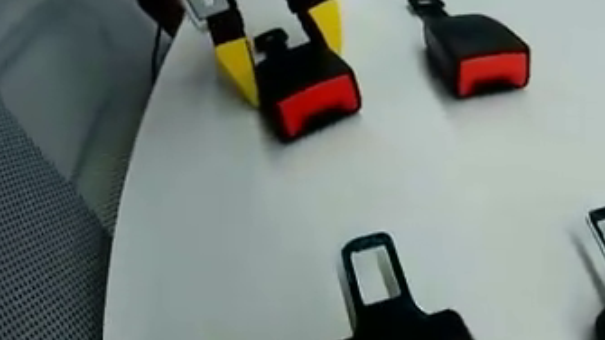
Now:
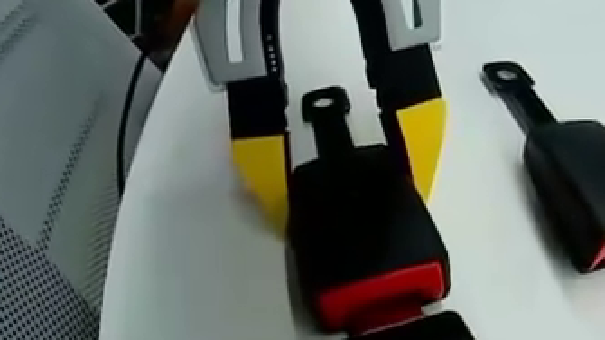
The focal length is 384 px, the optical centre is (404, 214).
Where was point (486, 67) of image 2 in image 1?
[410, 0]
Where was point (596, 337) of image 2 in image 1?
[467, 133]
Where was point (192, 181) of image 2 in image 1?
[199, 88]
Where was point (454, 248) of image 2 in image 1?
[368, 94]
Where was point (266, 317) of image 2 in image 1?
[244, 142]
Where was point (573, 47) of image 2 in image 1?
out of view
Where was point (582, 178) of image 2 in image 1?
[450, 38]
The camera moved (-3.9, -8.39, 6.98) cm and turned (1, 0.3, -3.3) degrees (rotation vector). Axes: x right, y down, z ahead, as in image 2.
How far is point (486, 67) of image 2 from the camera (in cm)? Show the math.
Match in image 1: (410, 0)
Lens distortion: too large to triangulate
Depth by eye ≈ 22.5 cm
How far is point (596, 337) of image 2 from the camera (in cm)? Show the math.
Match in image 1: (467, 133)
Lens distortion: too large to triangulate
Depth by eye ≈ 12.8 cm
